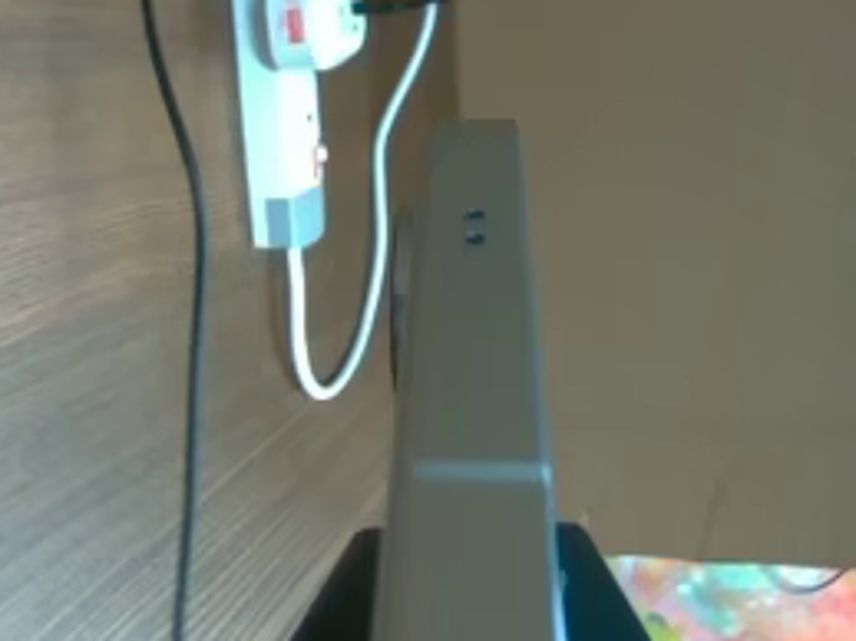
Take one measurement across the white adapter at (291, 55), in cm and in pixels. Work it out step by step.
Actual size ≈ 6.5 cm
Edges: (234, 61), (356, 50)
Size in the image = √((356 − 234)² + (61 − 50)²) = 122 px
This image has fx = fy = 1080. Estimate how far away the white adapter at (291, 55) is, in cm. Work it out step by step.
Distance = focal length × actual size ÷ size in the image = 1080 × 6.5 ÷ 122 = 57.5 cm
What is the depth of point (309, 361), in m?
0.666
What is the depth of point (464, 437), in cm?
8.5
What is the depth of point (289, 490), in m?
0.635
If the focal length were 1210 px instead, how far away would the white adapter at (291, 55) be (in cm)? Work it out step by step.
Distance = focal length × actual size ÷ size in the image = 1210 × 6.5 ÷ 122 = 64.5 cm
